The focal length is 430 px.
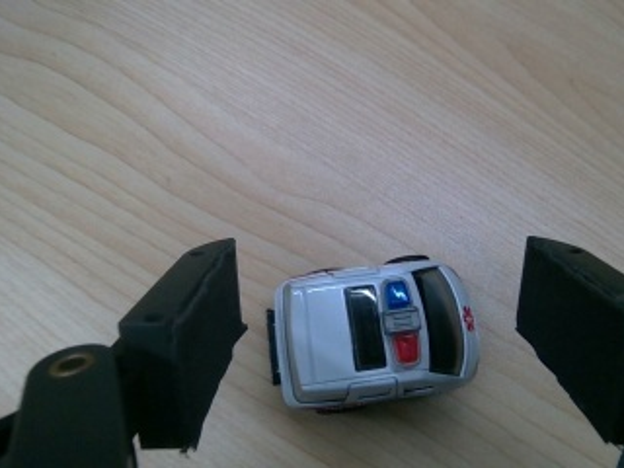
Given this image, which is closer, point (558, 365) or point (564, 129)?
point (558, 365)

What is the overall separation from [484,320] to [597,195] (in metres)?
0.070

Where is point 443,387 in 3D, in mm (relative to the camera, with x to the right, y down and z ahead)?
(37, 42, 115)

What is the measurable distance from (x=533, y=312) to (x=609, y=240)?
0.090 meters

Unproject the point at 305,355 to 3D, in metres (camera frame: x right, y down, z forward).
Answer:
(-0.001, 0.030, 0.106)

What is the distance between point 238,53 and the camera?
0.178 meters

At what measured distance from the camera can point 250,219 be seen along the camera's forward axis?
0.515 ft

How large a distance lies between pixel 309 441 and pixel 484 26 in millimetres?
183

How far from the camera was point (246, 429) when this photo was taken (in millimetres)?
136

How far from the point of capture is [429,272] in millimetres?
123

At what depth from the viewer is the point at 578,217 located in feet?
0.511

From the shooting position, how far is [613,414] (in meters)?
0.067

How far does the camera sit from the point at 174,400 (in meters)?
0.069

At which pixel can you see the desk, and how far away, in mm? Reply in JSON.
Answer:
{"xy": [223, 117], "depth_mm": 169}

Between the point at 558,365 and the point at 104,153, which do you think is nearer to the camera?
the point at 558,365

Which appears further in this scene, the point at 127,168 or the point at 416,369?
the point at 127,168

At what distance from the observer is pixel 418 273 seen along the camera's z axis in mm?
119
